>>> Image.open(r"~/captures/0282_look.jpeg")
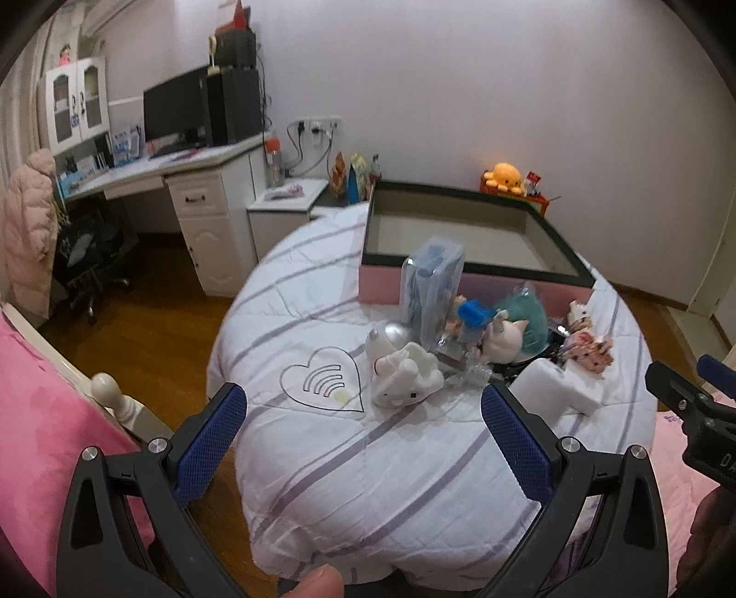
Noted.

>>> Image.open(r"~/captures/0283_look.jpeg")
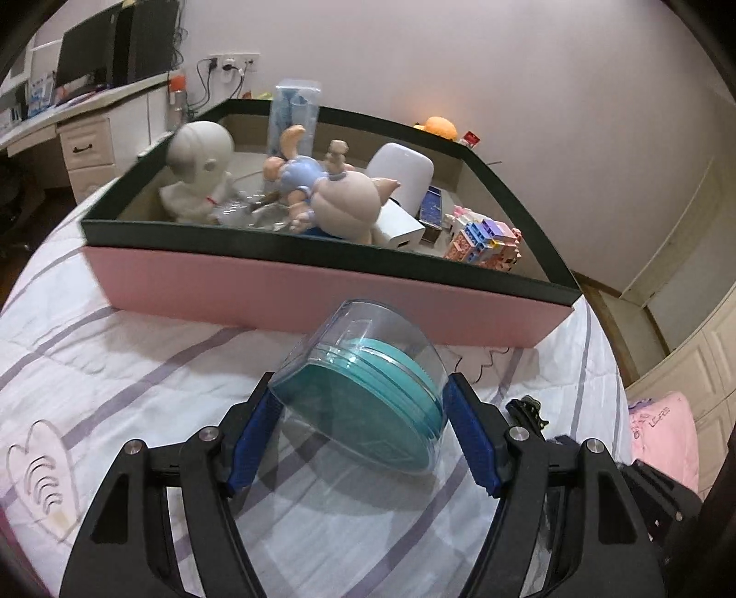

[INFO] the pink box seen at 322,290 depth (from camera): 11.6 cm
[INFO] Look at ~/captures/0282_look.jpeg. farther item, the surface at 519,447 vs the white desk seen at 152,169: The white desk seen at 152,169
